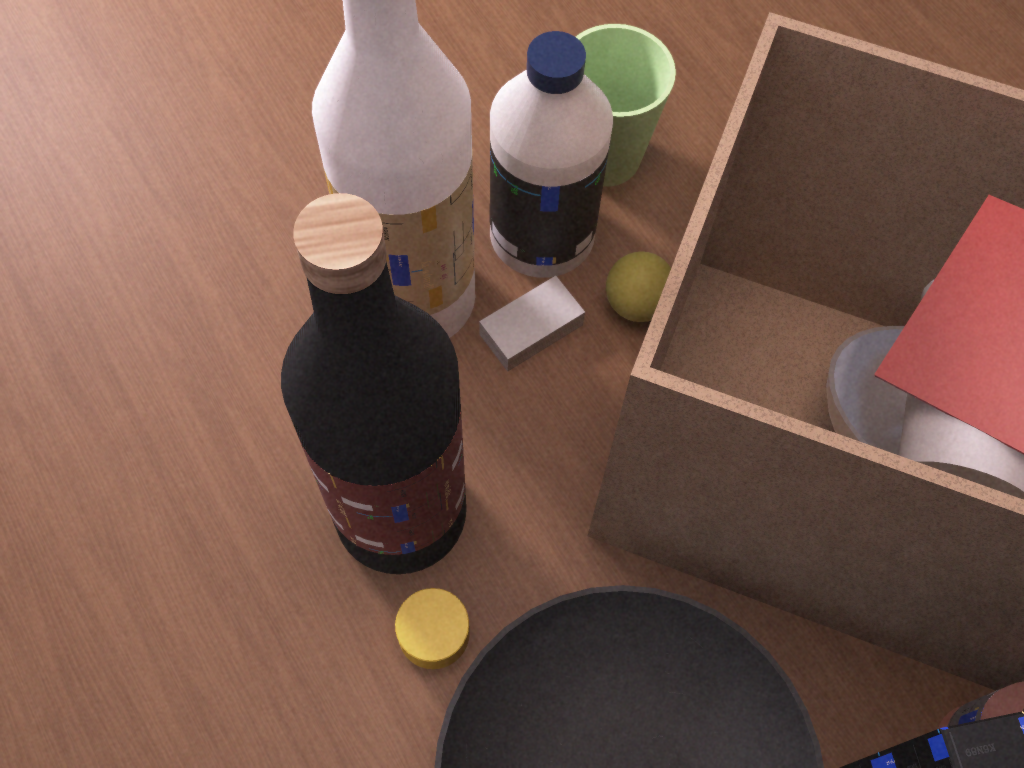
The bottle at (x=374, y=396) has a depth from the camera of 45.5 centimeters.
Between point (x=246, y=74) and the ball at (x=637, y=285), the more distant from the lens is point (x=246, y=74).
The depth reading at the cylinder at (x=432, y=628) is 61.2 centimeters.
